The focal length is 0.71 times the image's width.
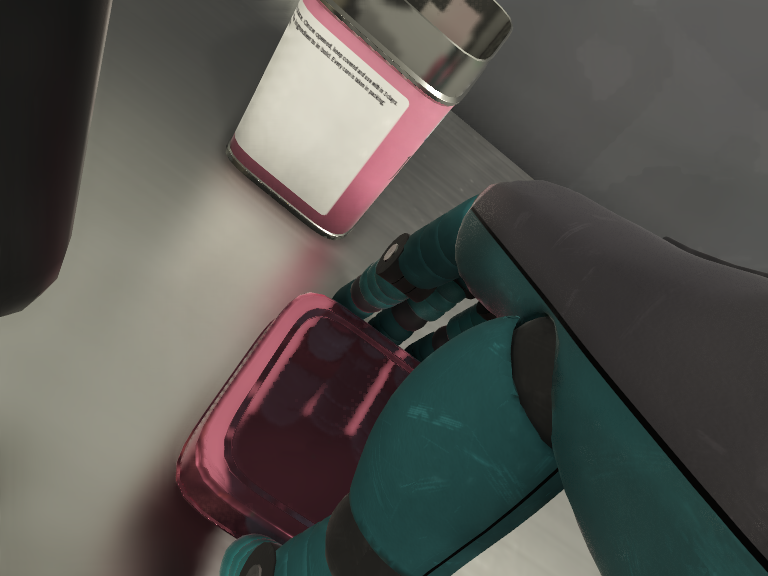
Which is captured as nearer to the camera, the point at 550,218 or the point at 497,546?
the point at 550,218

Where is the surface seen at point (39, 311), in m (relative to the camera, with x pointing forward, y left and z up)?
(0.183, 0.114, -0.008)

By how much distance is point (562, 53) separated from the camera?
378mm

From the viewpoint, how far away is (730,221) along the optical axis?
0.415 meters

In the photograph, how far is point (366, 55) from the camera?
0.691ft

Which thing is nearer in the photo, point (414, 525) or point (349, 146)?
point (414, 525)

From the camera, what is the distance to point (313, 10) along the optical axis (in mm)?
209

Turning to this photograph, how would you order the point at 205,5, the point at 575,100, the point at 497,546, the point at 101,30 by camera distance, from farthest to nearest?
1. the point at 575,100
2. the point at 205,5
3. the point at 497,546
4. the point at 101,30

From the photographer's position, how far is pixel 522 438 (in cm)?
7.9

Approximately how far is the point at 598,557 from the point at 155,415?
0.157m

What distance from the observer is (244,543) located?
5.40 inches

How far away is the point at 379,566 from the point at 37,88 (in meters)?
0.087

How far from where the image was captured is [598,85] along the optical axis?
38.3 centimetres

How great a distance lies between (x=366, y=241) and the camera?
290 millimetres

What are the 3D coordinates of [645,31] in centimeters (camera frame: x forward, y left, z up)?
(35.4, -16.8, 16.5)

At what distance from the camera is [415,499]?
0.086 m

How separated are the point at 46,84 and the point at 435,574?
9.2cm

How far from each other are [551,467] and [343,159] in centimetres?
18.7

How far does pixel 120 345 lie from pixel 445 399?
14.8 centimetres

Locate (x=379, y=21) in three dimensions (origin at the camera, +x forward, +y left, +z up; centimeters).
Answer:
(20.2, 0.2, 9.7)

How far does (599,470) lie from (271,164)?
0.223m

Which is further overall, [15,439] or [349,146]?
[349,146]

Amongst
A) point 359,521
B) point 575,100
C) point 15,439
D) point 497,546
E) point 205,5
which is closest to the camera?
point 359,521
